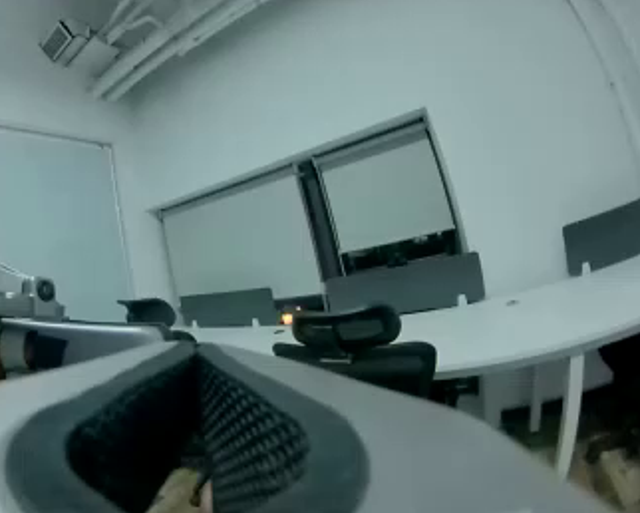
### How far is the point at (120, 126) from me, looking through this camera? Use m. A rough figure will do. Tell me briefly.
Somewhere near 2.0 meters.

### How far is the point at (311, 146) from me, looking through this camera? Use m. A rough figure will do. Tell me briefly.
Somewhere near 1.8 meters.

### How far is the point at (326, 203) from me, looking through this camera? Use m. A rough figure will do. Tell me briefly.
Somewhere near 2.0 meters.

